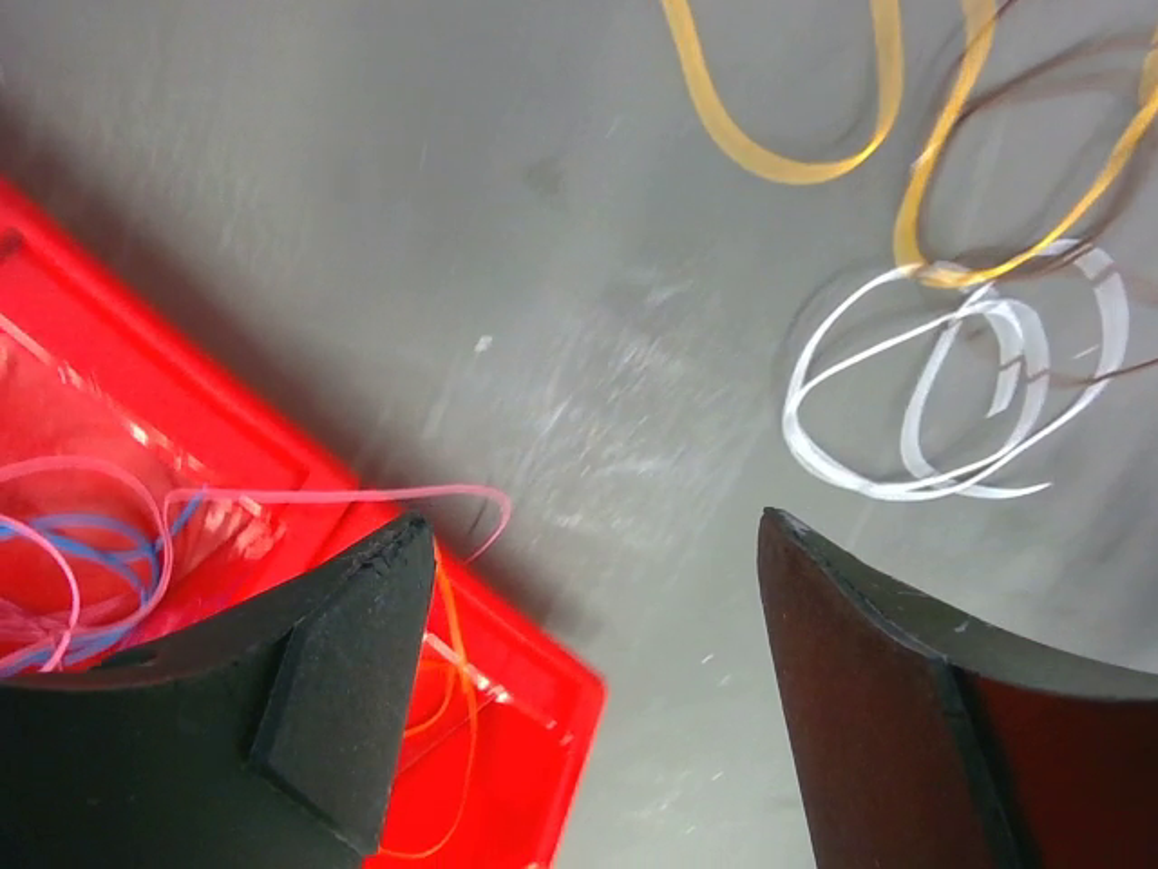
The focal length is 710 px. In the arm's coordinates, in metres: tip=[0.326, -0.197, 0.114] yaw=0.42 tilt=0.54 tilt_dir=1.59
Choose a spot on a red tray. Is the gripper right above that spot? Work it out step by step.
Red tray: pixel (540, 701)
Where the gripper would land: (528, 382)
Gap right in the image ≈ -0.006 m
Gap up in the image ≈ -0.098 m
Image right, in the arm's axes = (cos(yaw), sin(yaw)) = (cos(0.42), sin(0.42)) = (0.913, 0.408)
Image up, in the arm's axes = (-sin(yaw), cos(yaw)) = (-0.408, 0.913)
Move = gap right · image right + gap up · image up = -0.006 · (0.913, 0.408) + (-0.098) · (-0.408, 0.913) = (0.035, -0.092) m
Target = tip + move = (0.326, -0.197) + (0.035, -0.092) = (0.361, -0.289) m
Distance to move = √(0.035² + (-0.092)²) = 0.098 m
Lined up (within 0.02 m)? 0.098 ≥ 0.02, so no
